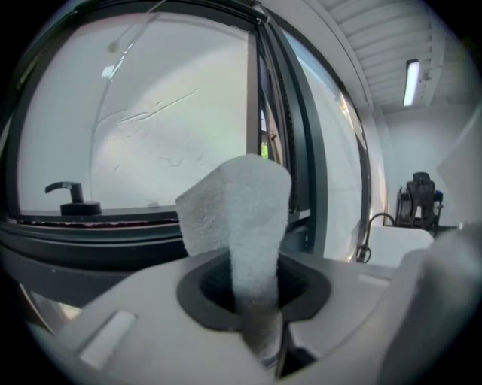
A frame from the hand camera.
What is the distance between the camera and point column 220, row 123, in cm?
23.1 centimetres
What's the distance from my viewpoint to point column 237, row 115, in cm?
24.9 centimetres
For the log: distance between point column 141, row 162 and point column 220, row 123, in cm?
17.9 centimetres
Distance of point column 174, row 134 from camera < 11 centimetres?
no
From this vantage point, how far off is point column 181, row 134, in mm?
193 millimetres
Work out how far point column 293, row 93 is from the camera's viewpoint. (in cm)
18.1 centimetres
